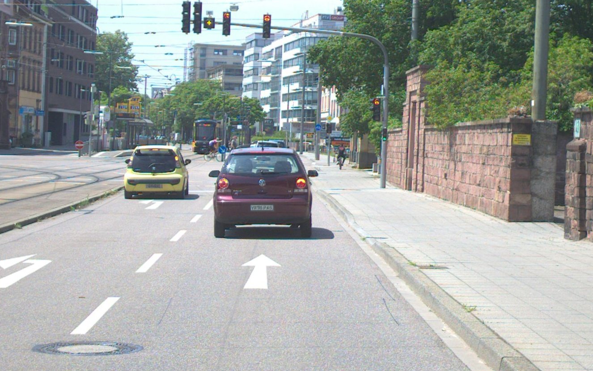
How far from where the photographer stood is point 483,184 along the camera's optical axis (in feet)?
114

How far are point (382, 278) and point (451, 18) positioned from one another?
161 ft

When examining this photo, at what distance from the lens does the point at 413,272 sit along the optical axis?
17.3 m

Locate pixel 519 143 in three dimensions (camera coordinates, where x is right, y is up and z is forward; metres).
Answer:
(4.32, 0.80, 29.66)

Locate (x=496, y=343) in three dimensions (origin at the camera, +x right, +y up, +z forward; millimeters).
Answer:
(1398, -1092, 10714)

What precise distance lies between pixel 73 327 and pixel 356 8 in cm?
5634

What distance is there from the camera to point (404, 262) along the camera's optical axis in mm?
18701

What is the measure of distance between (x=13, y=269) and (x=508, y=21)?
3718cm

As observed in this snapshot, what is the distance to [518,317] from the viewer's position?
12.3 m

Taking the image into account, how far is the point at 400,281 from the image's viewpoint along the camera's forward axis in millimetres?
16779

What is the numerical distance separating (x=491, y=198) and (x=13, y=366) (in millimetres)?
23825

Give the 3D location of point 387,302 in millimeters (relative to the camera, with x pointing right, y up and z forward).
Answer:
(859, -1097, 14520)

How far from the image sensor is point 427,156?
154ft

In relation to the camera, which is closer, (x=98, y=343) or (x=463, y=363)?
(x=463, y=363)

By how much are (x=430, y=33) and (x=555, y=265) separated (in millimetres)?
45718

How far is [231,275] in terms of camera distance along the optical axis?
57.1 feet

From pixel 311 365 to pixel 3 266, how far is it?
8883 mm

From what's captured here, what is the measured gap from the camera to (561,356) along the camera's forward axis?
33.3ft

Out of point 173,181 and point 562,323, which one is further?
point 173,181

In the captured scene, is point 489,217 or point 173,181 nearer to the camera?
point 489,217

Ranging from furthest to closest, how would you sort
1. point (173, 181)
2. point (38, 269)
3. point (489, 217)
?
point (173, 181), point (489, 217), point (38, 269)

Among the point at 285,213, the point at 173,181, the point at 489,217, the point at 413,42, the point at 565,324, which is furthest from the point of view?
the point at 413,42

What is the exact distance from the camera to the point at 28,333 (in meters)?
11.9
